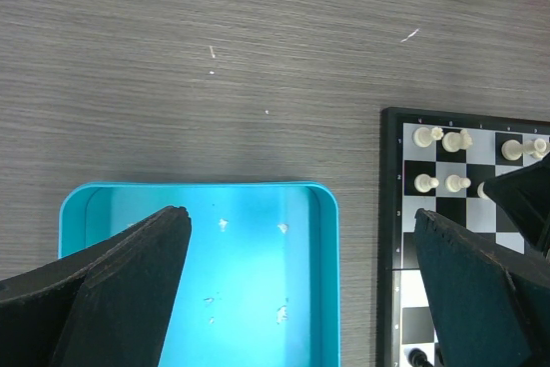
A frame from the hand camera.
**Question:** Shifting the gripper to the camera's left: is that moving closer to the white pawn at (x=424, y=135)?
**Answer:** no

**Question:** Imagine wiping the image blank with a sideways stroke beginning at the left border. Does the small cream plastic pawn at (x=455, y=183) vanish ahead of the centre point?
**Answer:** no

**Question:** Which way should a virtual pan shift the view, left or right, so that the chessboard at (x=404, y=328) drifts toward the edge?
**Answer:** left

